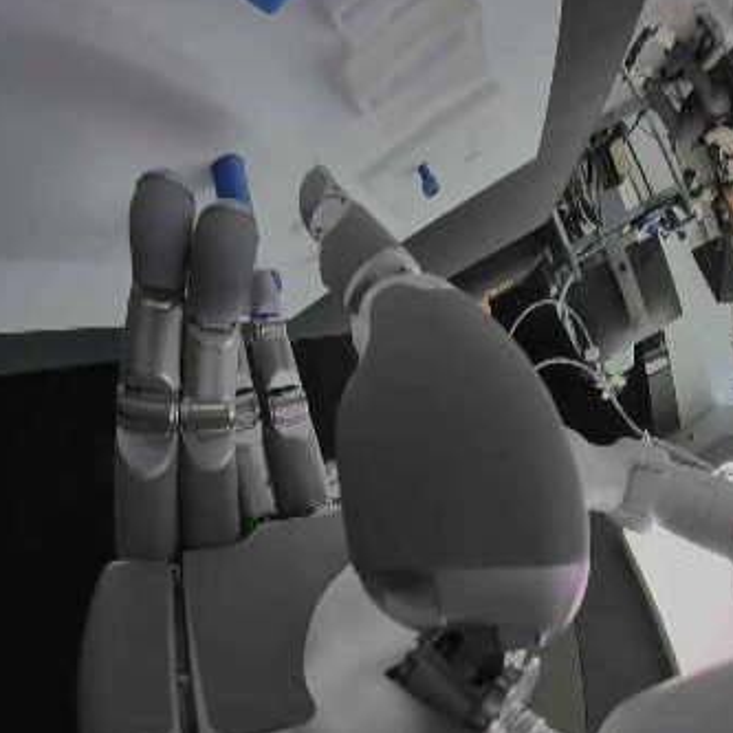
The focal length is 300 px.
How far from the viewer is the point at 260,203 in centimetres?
17.4

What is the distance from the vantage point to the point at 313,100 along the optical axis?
122 mm

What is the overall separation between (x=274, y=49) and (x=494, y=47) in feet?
0.412

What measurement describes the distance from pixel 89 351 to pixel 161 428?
0.286 metres

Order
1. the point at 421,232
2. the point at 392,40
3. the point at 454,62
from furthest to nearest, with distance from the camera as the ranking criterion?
the point at 421,232
the point at 454,62
the point at 392,40

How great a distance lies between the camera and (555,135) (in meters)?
0.247

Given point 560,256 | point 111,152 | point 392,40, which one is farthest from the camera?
point 560,256

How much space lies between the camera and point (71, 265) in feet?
0.393

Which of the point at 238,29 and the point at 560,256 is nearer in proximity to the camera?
the point at 238,29

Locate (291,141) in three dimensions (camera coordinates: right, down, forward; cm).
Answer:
(-4.0, -9.9, 14.1)

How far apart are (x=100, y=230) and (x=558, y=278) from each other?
5.328 feet

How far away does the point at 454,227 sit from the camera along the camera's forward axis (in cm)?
40.3

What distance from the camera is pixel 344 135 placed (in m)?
0.153

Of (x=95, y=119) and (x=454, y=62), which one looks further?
(x=454, y=62)

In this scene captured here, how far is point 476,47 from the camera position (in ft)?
0.394

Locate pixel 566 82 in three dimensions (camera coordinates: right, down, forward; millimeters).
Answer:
(175, -184, 172)

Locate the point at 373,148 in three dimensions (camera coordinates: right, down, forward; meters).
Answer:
(0.007, -0.114, 0.173)

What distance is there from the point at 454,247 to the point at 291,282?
0.315 meters

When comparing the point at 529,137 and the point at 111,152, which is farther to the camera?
the point at 529,137

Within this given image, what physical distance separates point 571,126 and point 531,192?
149 mm

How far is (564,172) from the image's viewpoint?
1.165ft

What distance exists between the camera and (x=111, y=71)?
0.057 meters

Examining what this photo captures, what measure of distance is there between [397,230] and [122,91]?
0.894 ft
